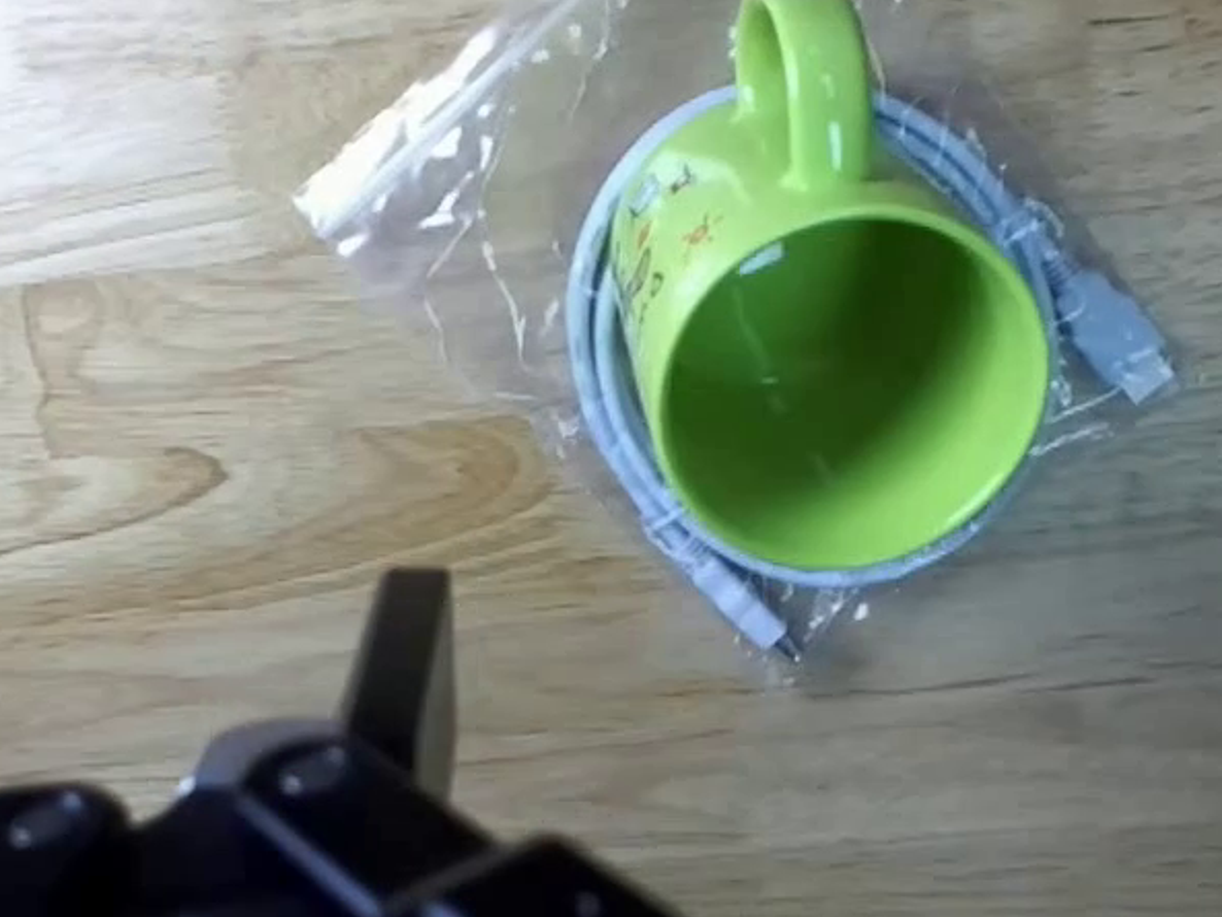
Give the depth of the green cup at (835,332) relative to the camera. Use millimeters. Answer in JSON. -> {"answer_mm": 410}
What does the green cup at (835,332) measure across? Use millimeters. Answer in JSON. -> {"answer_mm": 73}
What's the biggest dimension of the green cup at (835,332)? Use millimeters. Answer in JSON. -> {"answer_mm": 117}
